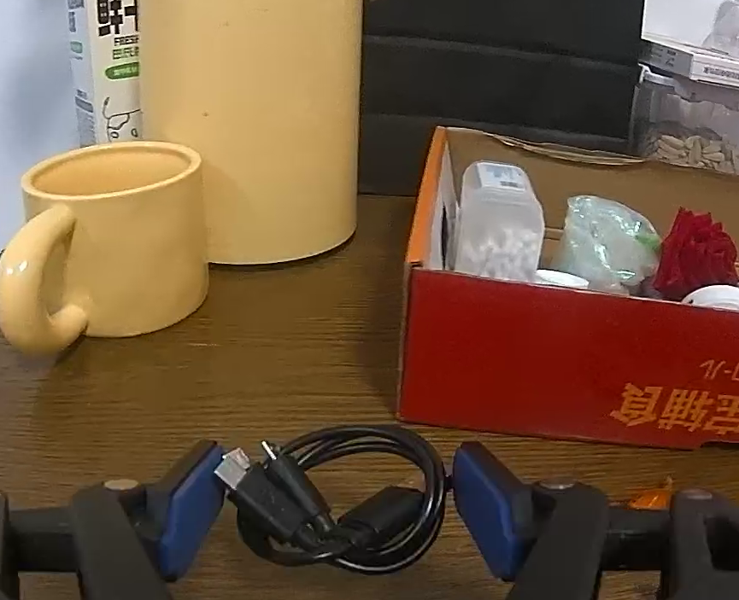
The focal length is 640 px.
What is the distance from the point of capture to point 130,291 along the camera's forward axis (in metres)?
0.292

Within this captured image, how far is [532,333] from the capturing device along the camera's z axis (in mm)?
227

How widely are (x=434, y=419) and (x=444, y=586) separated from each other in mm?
80

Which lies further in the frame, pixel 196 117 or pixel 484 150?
pixel 484 150

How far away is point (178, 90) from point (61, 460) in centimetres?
20.8

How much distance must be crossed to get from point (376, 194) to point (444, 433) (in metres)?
0.285

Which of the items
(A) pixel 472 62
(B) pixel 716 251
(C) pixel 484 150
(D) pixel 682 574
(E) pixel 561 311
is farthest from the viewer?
(A) pixel 472 62

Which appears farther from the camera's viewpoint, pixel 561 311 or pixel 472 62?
pixel 472 62

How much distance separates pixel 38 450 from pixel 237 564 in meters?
0.101

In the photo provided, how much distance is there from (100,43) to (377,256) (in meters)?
0.240

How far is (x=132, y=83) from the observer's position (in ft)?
1.318

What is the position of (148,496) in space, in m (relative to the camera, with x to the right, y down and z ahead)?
(-0.039, 0.035, 0.105)

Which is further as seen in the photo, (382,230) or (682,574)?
(382,230)

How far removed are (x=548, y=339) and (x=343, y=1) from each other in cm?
23.3

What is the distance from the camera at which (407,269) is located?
0.747ft

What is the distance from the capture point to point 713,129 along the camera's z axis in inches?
18.65

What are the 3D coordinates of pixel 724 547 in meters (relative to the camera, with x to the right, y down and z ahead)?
(0.055, 0.038, 0.082)

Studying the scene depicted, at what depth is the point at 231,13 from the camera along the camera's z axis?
0.309 m

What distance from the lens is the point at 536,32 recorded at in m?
0.456

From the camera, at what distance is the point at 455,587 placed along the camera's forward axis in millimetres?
186

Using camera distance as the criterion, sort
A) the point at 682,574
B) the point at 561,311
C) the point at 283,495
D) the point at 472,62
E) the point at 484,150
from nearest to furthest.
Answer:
1. the point at 682,574
2. the point at 283,495
3. the point at 561,311
4. the point at 484,150
5. the point at 472,62

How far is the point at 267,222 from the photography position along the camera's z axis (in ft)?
1.188

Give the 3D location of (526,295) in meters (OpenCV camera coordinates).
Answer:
(0.056, -0.002, 0.221)
